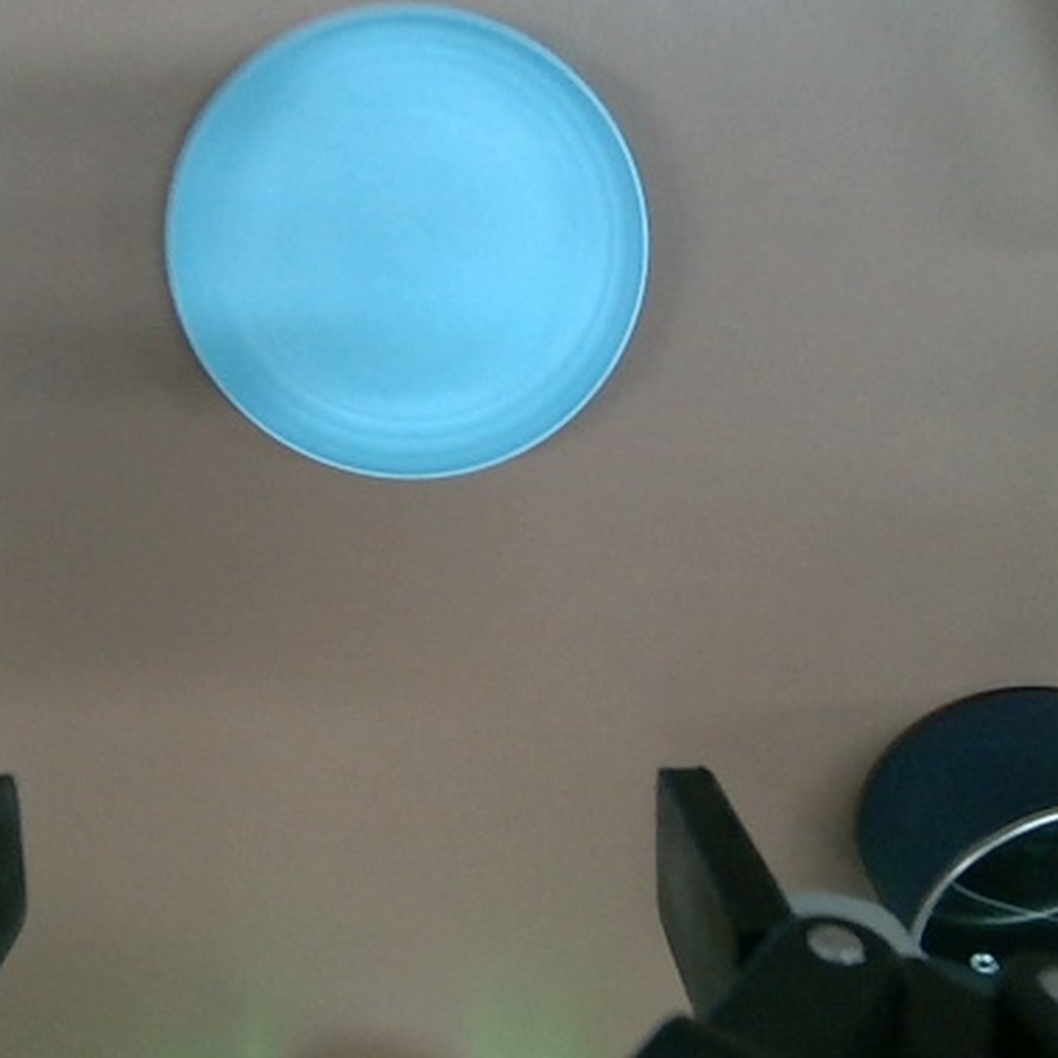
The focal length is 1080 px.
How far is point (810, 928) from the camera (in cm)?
10.7
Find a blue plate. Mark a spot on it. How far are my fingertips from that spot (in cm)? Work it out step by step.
Where the fingertips would meet: at (343, 785), depth ≈ 16.4 cm
Blue plate: at (411, 233), depth ≈ 46.5 cm
Forward = object depth - fingertip depth = 46.5 - 16.4 = 30.1 cm
Right of the fingertips ≈ 1.0 cm
Down from the fingertips ≈ -12.8 cm
Total distance = √(forward² + right² + down²) = √(30.1² + 1.0² + (-12.8)²) = 32.7 cm
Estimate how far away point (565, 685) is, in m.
0.541
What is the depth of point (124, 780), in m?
0.570
